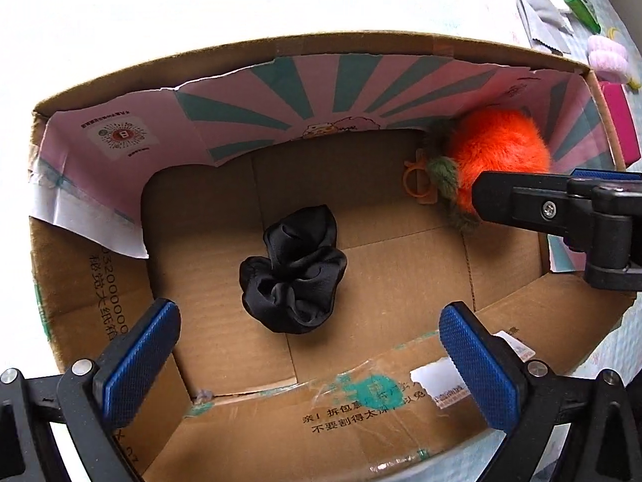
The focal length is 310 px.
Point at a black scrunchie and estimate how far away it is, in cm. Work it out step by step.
Location: (293, 269)
Endpoints: (277, 222), (309, 332)
Size in the image = sqrt((309 - 277)^2 + (332 - 222)^2) = 115 px
Physical size ≈ 5.9 cm
Distance = focal length * physical size / size in the image = 310 * 5.9 / 115 = 15.9 cm
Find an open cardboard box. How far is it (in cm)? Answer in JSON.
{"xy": [351, 435], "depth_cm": 11.2}
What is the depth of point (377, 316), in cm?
19.2
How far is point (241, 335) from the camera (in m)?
0.179
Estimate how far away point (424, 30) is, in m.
0.216
